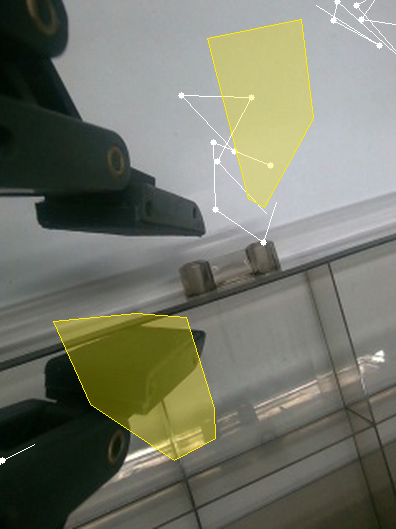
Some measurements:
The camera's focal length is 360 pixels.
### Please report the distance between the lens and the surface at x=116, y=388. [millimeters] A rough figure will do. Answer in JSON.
{"estimate_mm": 71}

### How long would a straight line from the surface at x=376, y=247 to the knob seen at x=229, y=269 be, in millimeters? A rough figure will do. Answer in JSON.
{"estimate_mm": 70}

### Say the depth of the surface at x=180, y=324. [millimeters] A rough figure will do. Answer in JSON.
{"estimate_mm": 140}

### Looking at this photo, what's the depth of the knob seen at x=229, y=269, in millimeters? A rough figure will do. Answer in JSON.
{"estimate_mm": 145}

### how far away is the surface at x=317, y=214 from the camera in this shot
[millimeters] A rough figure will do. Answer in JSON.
{"estimate_mm": 154}

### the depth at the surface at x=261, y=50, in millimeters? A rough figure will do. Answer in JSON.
{"estimate_mm": 146}

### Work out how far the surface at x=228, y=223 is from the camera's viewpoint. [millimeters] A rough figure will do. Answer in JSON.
{"estimate_mm": 144}

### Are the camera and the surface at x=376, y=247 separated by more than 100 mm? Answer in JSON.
{"estimate": true}

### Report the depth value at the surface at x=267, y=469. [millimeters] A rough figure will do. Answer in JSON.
{"estimate_mm": 149}

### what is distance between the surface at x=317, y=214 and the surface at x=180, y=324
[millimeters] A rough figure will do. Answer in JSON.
{"estimate_mm": 75}

